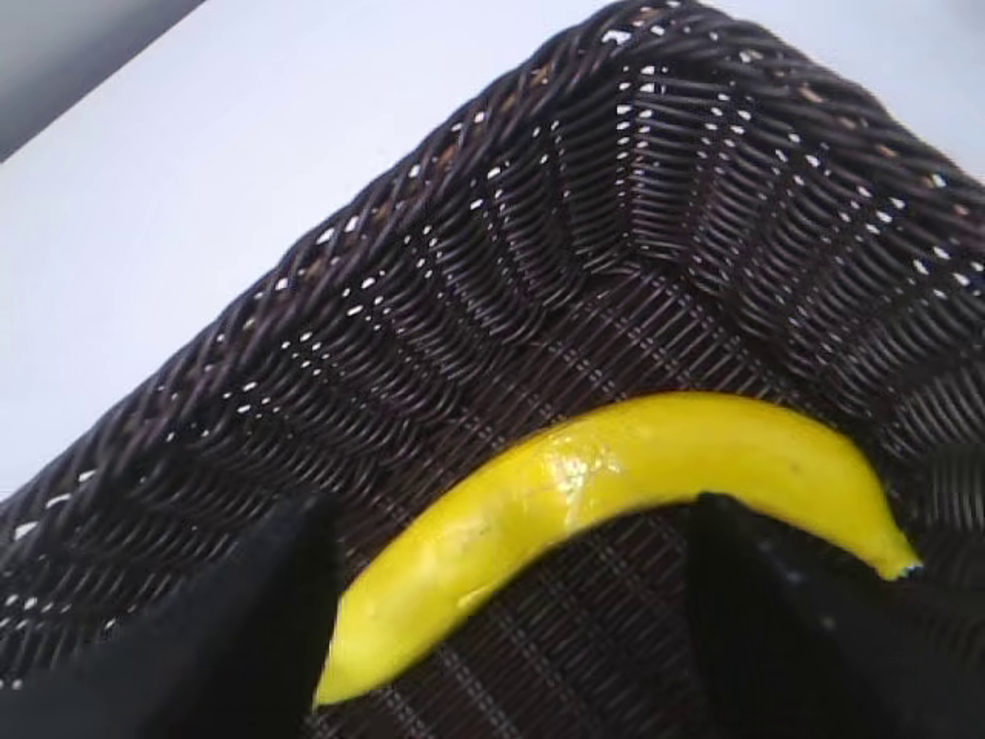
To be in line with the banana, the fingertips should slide 0.086 meters to the right.
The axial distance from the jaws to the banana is 0.089 meters.
